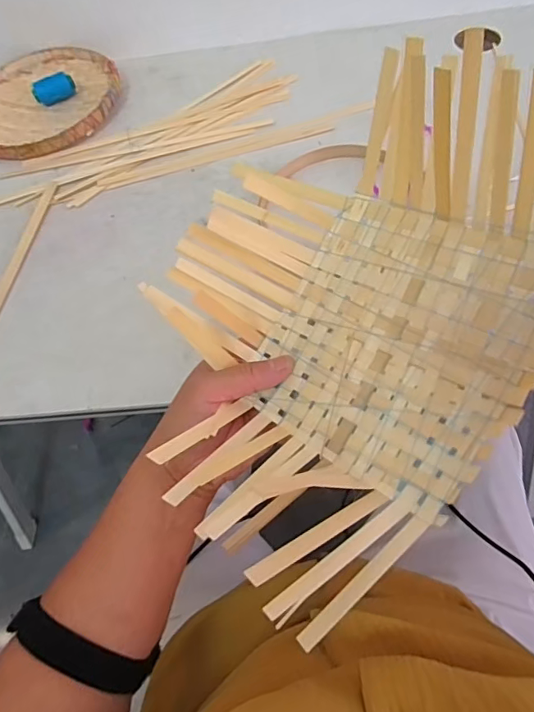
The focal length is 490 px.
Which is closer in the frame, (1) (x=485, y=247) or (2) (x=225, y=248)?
(1) (x=485, y=247)

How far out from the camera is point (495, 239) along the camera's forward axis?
27.5 cm

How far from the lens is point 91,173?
58.2 cm

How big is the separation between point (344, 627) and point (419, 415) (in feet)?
0.485

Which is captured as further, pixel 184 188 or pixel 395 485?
pixel 184 188

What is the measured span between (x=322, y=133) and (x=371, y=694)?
1.743 feet

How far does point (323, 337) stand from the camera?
33.2cm

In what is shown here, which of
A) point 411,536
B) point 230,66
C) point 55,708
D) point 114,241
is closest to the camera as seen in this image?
point 411,536

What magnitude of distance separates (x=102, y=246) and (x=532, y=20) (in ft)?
2.169

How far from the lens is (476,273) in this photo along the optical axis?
11.13 inches

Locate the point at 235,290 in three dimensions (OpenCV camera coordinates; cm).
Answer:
(-2.2, -4.7, 34.4)

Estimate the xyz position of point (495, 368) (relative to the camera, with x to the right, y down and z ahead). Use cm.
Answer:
(12.7, 0.7, 26.3)

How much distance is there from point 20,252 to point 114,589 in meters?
0.382

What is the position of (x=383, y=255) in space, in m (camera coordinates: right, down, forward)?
(0.079, -0.068, 0.320)

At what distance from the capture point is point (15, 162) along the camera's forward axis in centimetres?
61.2

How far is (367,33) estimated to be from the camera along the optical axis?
2.168ft

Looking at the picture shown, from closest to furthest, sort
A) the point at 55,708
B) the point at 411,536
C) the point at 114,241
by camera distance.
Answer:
the point at 411,536
the point at 55,708
the point at 114,241

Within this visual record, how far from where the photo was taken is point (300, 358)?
336mm

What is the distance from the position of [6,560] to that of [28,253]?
847 mm

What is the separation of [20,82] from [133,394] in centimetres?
55.4

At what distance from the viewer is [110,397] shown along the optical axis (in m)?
0.437

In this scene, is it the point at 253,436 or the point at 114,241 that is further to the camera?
the point at 114,241

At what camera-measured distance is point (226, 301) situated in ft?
1.125
